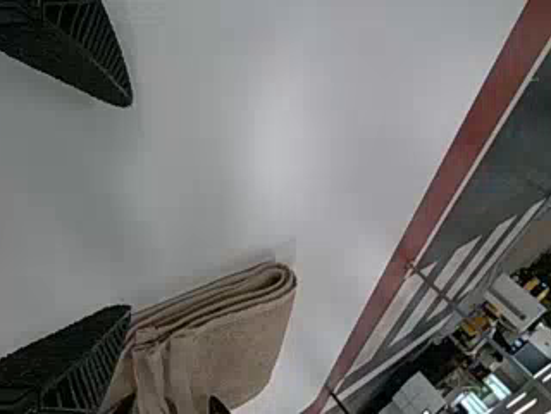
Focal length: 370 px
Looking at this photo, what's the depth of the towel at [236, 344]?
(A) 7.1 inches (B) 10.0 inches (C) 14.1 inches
(C) 14.1 inches
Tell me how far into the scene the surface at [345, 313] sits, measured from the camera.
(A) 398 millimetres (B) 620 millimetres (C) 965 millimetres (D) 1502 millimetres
(B) 620 millimetres
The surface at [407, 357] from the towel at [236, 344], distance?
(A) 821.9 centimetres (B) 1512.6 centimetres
(A) 821.9 centimetres
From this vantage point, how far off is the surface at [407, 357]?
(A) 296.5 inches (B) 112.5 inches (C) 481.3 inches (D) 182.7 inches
(A) 296.5 inches
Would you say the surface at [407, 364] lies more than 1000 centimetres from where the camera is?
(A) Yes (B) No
(B) No
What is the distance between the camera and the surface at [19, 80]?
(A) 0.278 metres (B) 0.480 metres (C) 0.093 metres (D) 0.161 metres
(D) 0.161 metres
